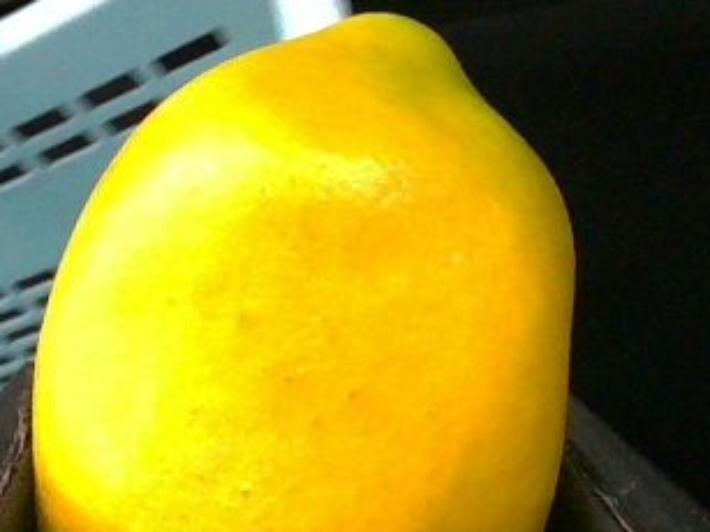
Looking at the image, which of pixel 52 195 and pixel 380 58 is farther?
pixel 52 195

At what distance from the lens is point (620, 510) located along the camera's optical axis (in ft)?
0.252

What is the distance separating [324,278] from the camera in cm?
7.2

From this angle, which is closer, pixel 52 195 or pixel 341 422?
pixel 341 422

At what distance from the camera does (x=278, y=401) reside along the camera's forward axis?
2.78 inches

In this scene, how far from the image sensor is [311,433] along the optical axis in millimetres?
71

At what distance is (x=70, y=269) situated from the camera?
0.078 metres

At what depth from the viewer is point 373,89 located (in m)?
0.082

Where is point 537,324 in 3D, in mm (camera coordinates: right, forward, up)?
(14, 78, -5)

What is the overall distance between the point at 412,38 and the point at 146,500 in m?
0.054

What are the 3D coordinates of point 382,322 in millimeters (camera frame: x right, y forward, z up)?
(2, 72, -4)

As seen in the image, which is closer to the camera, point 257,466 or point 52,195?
point 257,466

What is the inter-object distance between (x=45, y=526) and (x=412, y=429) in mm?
32

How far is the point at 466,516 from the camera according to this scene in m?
0.074

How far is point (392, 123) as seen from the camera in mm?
78

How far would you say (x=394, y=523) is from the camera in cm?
7.1

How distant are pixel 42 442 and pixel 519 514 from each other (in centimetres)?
3.9

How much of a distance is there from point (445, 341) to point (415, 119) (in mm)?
20

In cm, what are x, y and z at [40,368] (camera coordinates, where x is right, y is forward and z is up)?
(-2.7, 7.8, -0.9)

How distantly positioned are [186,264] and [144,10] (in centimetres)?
22.6
